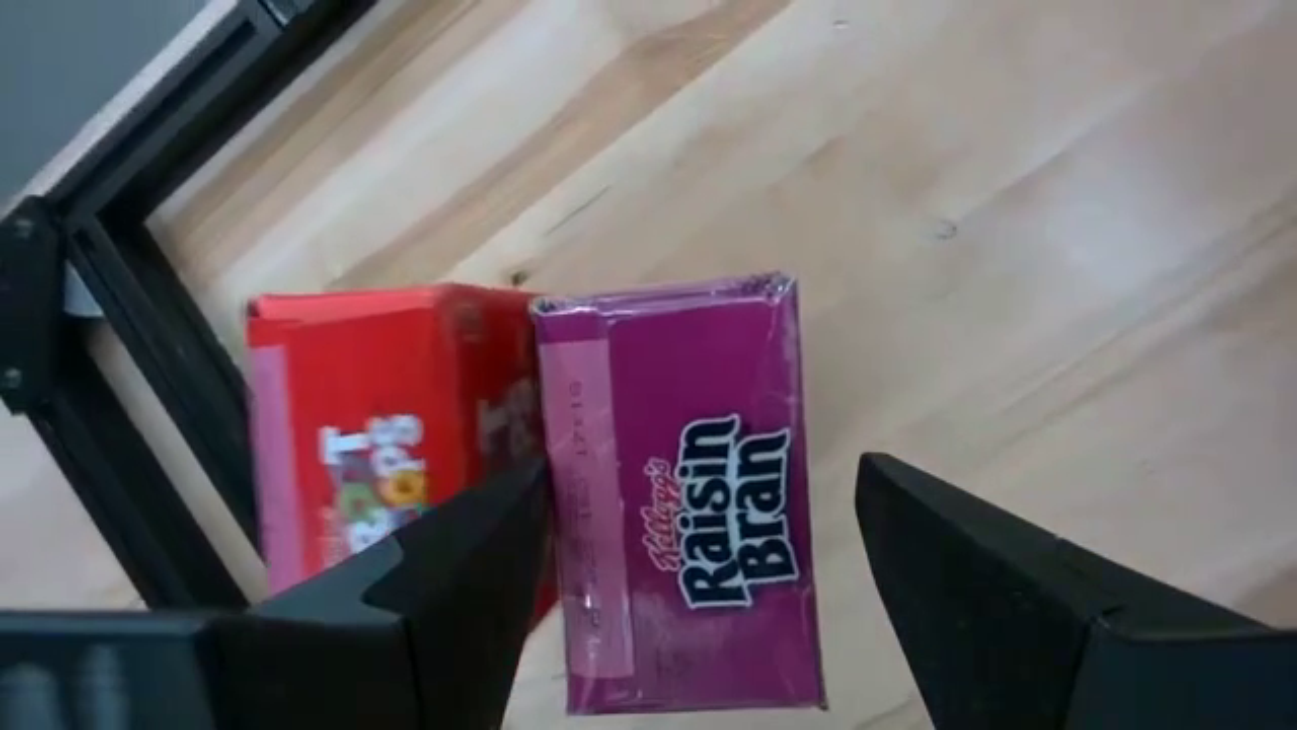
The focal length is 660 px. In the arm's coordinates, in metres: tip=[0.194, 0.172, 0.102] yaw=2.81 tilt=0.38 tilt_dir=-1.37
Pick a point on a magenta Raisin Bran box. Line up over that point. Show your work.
Magenta Raisin Bran box: at (690, 497)
Where the gripper would land: (713, 484)
Offset right in the image ≈ -0.003 m
Offset up in the image ≈ -0.002 m
Image right, in the arm's axes = (cos(yaw), sin(yaw)) = (cos(2.81), sin(2.81)) = (-0.946, 0.326)
Image up, in the arm's axes = (-sin(yaw), cos(yaw)) = (-0.326, -0.946)
Move = offset right × image right + offset up × image up = -0.003 × (-0.946, 0.326) + (-0.002) × (-0.326, -0.946) = (0.003, 0.001) m
New position = tip + move = (0.194, 0.172) + (0.003, 0.001) = (0.197, 0.173) m
Length of the move = √(0.003² + 0.001²) = 0.003 m
Lined up to begin with (within 0.02 m)? 0.003 < 0.02, so yes
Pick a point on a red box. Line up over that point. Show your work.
Red box: at (375, 457)
Where the gripper would land: (713, 484)
Offset right in the image ≈ -0.057 m
Offset up in the image ≈ 0.004 m
Image right, in the arm's axes = (cos(yaw), sin(yaw)) = (cos(2.81), sin(2.81)) = (-0.946, 0.326)
Image up, in the arm's axes = (-sin(yaw), cos(yaw)) = (-0.326, -0.946)
Move = offset right × image right + offset up × image up = -0.057 × (-0.946, 0.326) + 0.004 × (-0.326, -0.946) = (0.053, -0.022) m
New position = tip + move = (0.194, 0.172) + (0.053, -0.022) = (0.247, 0.150) m
Length of the move = √(0.053² + (-0.022)²) = 0.057 m
Lined up to begin with (within 0.02 m)? 0.057 ≥ 0.02, so no
